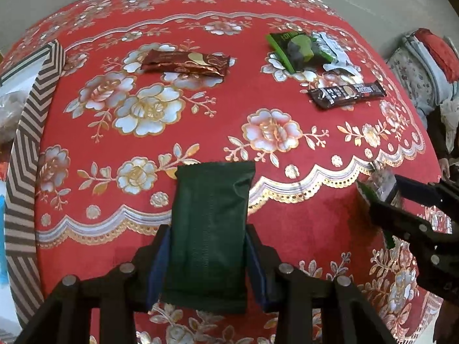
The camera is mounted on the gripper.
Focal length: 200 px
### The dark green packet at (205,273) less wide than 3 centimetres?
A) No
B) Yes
A

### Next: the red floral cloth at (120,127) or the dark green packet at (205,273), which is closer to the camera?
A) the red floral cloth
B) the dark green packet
B

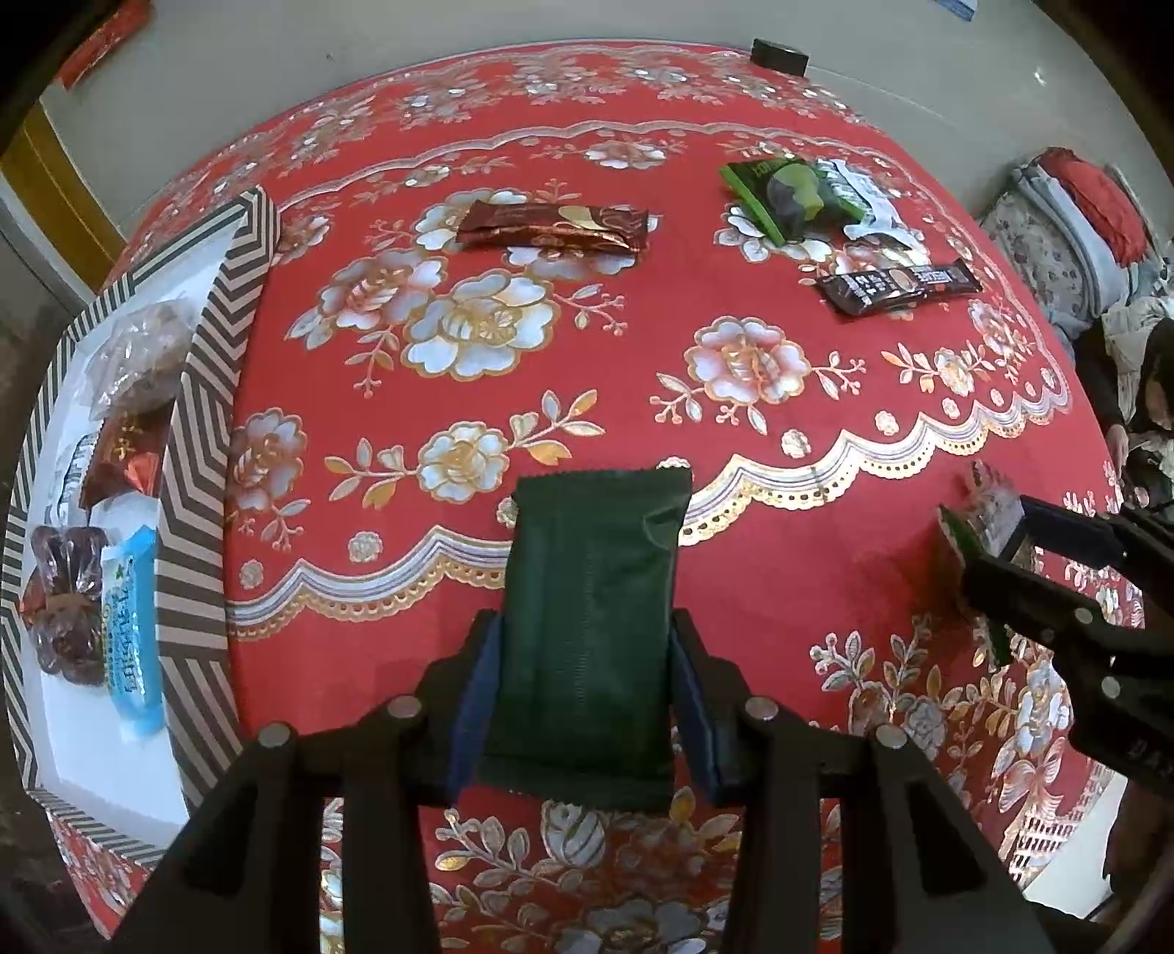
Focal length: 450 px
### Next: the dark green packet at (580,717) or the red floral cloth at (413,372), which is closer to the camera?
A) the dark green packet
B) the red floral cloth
A

